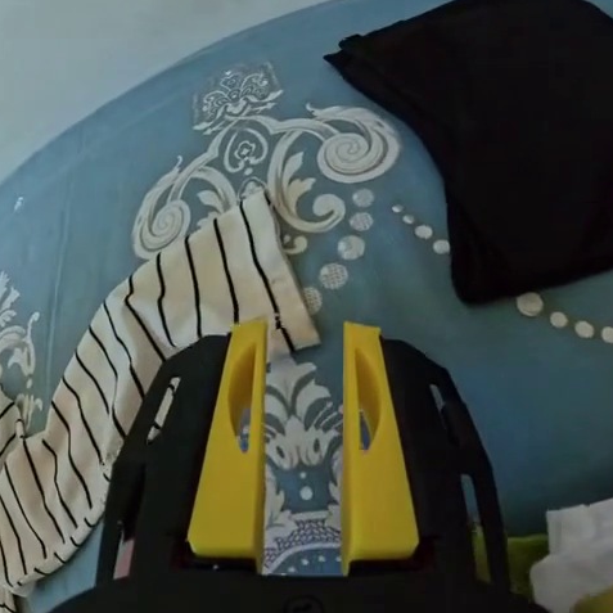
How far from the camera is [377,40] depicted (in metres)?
0.341

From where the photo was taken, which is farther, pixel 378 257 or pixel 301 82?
pixel 301 82

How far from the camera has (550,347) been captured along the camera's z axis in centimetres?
19.4

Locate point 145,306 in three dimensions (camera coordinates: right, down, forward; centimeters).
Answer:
(-13.4, -0.2, 28.4)

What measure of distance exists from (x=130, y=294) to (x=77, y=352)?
80 millimetres

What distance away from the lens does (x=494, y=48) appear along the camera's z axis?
0.287 meters

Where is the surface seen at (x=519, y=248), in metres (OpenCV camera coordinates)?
(0.134, -0.038, 0.205)

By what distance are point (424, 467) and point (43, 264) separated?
1.707 feet

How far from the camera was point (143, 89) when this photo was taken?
1.683 ft

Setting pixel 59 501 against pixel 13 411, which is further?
pixel 13 411

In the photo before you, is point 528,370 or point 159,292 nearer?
point 528,370

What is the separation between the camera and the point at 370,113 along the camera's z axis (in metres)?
0.322

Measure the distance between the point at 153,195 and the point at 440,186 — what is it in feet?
0.976

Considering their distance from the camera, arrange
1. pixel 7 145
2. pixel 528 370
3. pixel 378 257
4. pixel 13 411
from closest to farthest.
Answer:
pixel 528 370, pixel 378 257, pixel 13 411, pixel 7 145

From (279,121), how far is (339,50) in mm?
119

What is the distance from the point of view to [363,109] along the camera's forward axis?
1.074 feet

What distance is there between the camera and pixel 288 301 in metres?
0.256

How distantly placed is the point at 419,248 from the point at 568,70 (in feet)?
0.827

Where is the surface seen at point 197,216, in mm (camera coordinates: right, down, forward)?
(-105, -88, 337)

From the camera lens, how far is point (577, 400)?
177 millimetres

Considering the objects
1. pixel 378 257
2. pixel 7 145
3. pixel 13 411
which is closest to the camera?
pixel 378 257

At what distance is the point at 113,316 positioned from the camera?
0.285 meters

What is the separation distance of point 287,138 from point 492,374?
0.935 ft
